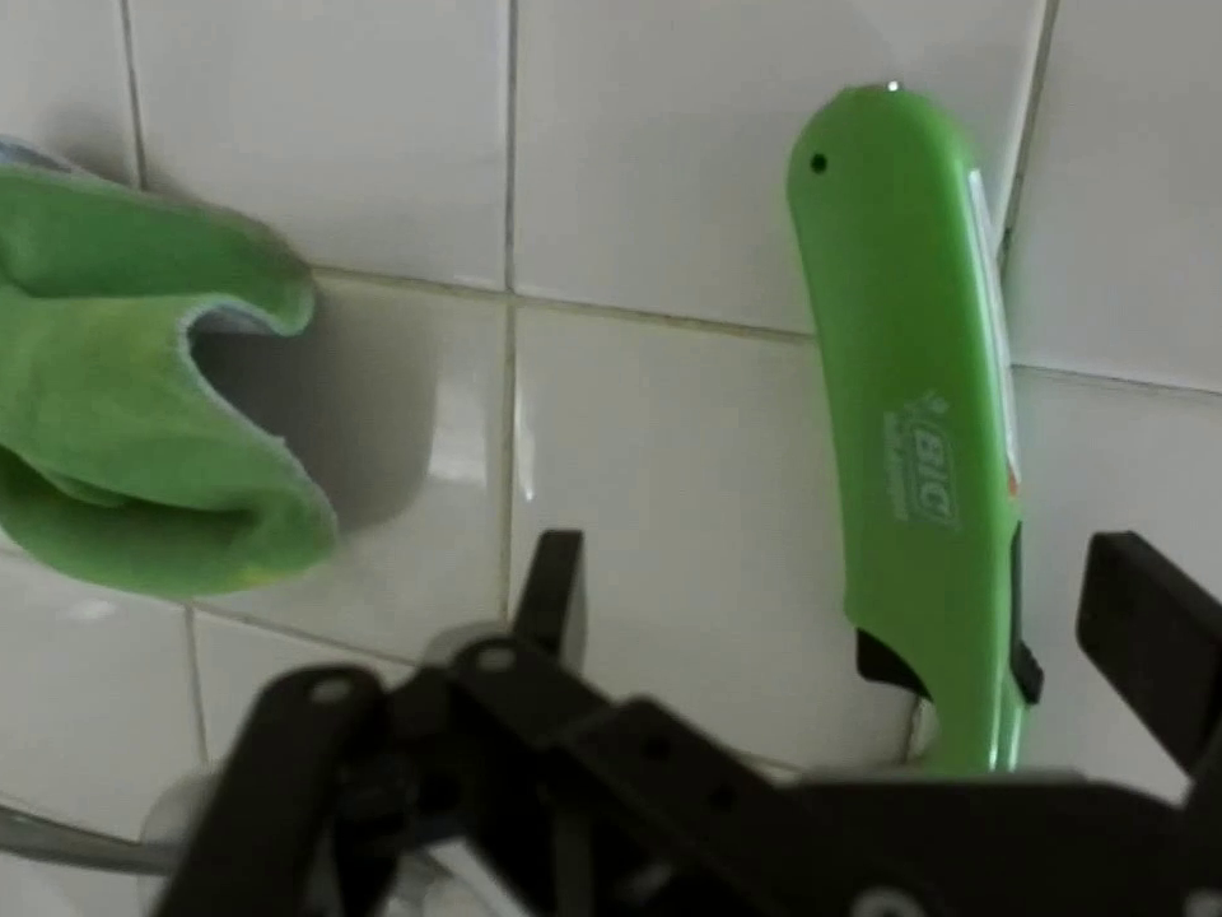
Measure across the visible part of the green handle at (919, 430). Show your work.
Actual span ≈ 3.5 cm
Opposite edges: (833, 442), (1015, 417)
Span in pixels = √((1015 - 833)² + (442 - 417)²) = 184 px
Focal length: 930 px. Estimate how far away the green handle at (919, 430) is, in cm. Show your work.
Distance from the camera = focal length × actual span / span in pixels = 930 × 3.5 / 184 = 17.7 cm
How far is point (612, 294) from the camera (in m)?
0.222
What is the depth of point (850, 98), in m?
0.173
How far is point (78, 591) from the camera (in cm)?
32.0
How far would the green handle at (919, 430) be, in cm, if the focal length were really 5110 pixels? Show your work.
Distance from the camera = focal length × actual span / span in pixels = 5110 × 3.5 / 184 = 97.2 cm
